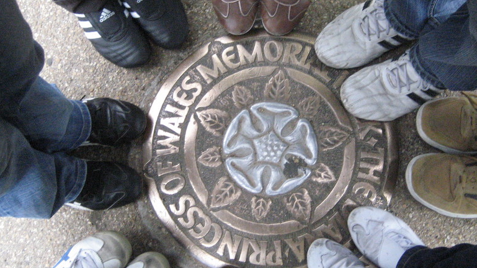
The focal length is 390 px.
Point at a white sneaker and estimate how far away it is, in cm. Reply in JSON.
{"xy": [386, 90], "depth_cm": 79.9}
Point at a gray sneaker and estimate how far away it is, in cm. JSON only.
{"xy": [90, 264], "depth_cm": 78.5}
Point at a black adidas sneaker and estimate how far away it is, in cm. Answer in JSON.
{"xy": [157, 11], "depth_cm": 82.7}
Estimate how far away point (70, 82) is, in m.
0.908
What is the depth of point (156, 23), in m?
0.838
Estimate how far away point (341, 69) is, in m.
0.877
